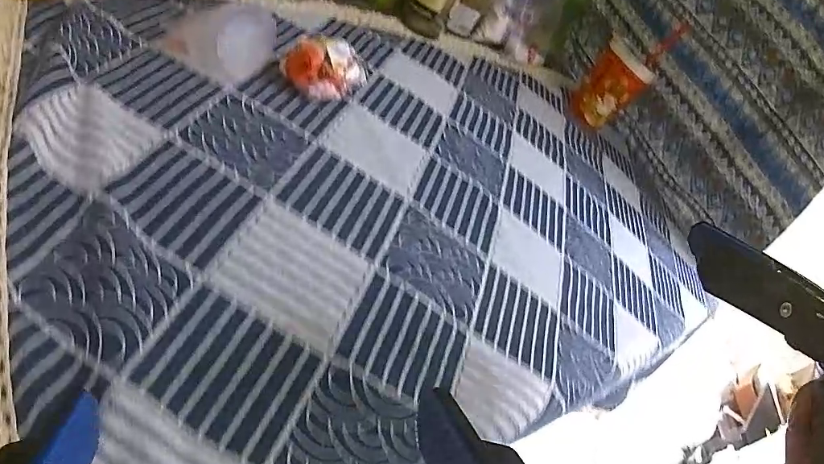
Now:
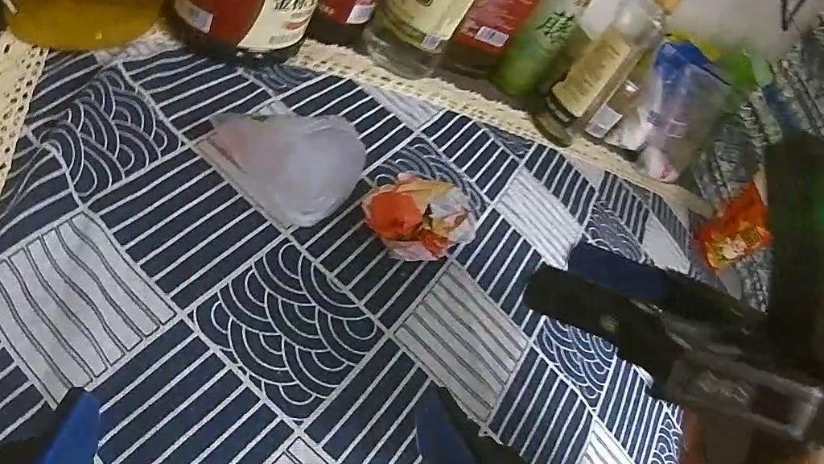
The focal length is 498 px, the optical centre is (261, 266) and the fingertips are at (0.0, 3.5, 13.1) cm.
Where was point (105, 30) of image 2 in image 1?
out of view
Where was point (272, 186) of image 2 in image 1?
[212, 62]
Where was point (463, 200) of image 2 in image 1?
[349, 47]
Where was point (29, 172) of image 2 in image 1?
[37, 64]
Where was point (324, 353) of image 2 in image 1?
[273, 152]
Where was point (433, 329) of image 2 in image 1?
[350, 142]
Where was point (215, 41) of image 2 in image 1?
out of view
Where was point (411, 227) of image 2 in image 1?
[317, 68]
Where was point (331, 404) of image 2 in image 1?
[286, 184]
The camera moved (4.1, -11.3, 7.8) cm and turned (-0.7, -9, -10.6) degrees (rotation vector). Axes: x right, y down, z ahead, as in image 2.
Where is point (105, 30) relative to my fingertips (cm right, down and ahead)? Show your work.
In image 1: out of view, so can't triangulate
Estimated depth ≈ 28.5 cm
Right of the camera ≈ -10.1 cm
Down from the camera ≈ -15.3 cm
From the fingertips = (right, down, depth) − fingertips = (-10.1, -15.3, 28.5) − (0.0, 3.5, 13.1) = (-10.1, -18.8, 15.4) cm
Between the fingers? no
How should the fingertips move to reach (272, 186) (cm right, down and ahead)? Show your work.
In image 1: (212, 62)
Lens distortion: too large to triangulate
Estimated depth ≈ 24.7 cm
Right of the camera = (x − centre x) × depth / focal length = (272 − 261) × 24.7 / 498 = 0.5 cm
Down from the camera = (y − centre y) × depth / focal length = (186 − 266) × 24.7 / 498 = -4.0 cm
From the fingertips = (right, down, depth) − fingertips = (0.5, -4.0, 24.7) − (0.0, 3.5, 13.1) = (0.5, -7.5, 11.6) cm
Between the fingers? no
